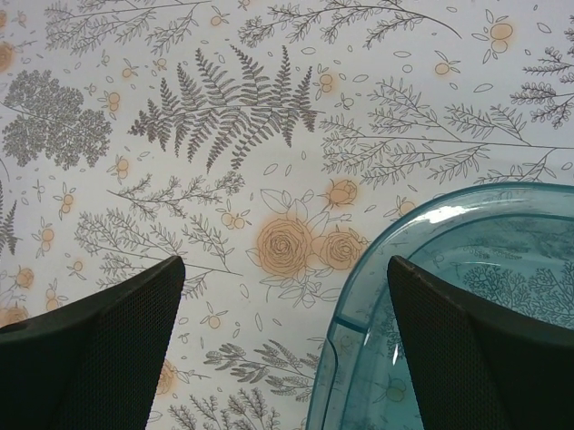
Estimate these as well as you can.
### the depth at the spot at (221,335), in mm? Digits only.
261

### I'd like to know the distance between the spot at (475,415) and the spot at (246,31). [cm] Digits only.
28.3

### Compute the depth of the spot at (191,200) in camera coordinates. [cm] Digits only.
27.7

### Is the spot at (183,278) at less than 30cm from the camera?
yes

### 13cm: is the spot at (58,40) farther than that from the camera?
yes

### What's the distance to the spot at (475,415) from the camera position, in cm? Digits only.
7.9

